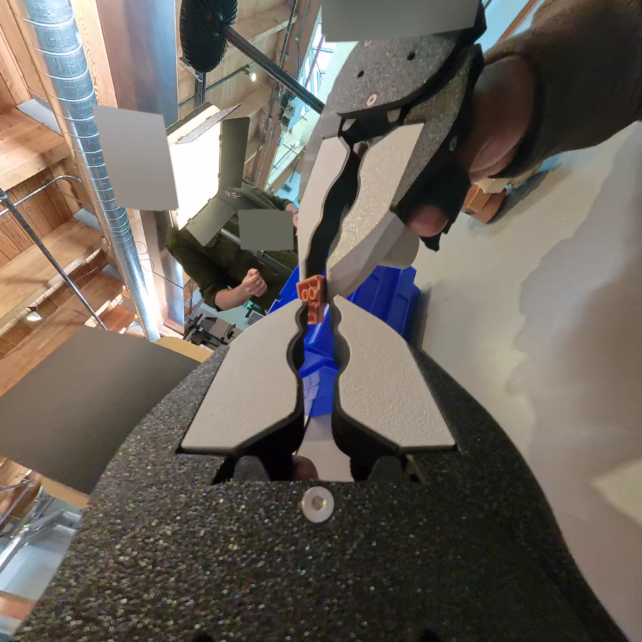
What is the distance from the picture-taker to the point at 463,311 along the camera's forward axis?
0.302 metres

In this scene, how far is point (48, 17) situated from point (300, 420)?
7.754 ft

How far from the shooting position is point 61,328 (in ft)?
12.180

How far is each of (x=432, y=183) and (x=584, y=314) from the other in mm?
156

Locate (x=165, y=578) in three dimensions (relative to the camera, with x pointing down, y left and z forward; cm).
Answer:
(4.0, 2.4, 4.1)

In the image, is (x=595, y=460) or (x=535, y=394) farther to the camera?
(x=535, y=394)

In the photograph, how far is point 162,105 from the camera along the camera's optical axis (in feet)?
7.069

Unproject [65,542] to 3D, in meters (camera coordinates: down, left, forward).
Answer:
(3.995, 4.604, 4.851)

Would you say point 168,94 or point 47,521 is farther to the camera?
point 47,521

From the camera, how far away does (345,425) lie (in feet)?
0.231

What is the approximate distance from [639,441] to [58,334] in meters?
5.157

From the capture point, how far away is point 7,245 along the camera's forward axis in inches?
104.72

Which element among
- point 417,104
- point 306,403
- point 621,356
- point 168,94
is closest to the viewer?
point 417,104

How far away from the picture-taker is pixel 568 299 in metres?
0.204

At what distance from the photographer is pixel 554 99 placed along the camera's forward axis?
15.1 cm

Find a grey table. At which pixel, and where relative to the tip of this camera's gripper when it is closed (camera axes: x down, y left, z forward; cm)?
(521, 312), offset (0.2, -17.5, 9.0)

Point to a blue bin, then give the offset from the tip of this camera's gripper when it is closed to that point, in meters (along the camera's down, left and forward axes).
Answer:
(382, 295), offset (-0.025, -0.082, 0.214)

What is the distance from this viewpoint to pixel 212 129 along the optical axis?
65.7 centimetres

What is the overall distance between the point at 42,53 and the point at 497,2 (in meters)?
2.523
